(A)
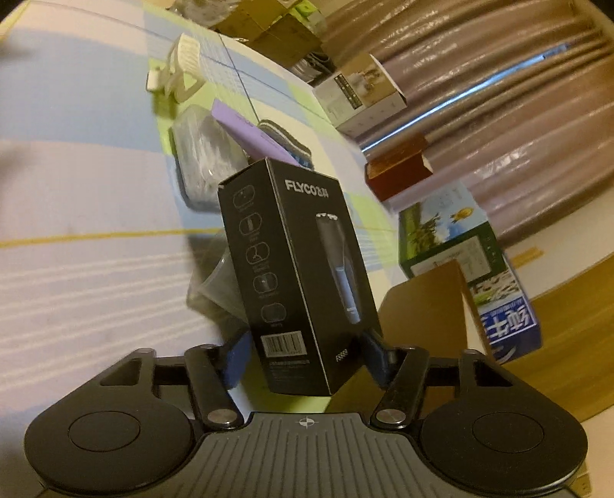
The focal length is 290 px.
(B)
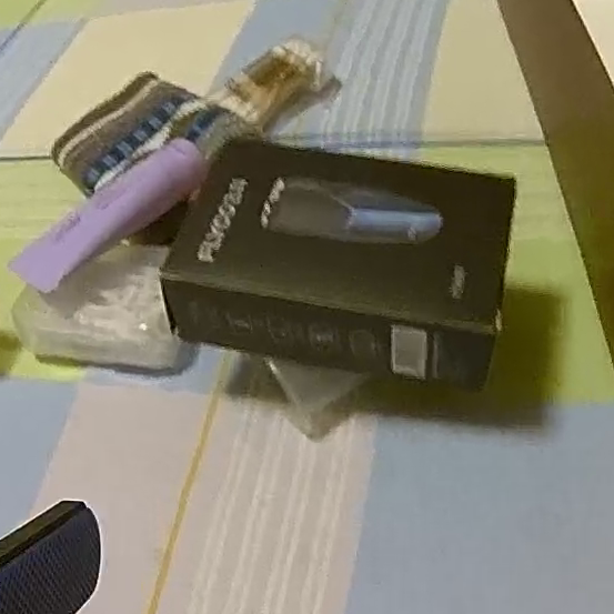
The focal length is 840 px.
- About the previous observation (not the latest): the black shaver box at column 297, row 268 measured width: 0.072m.
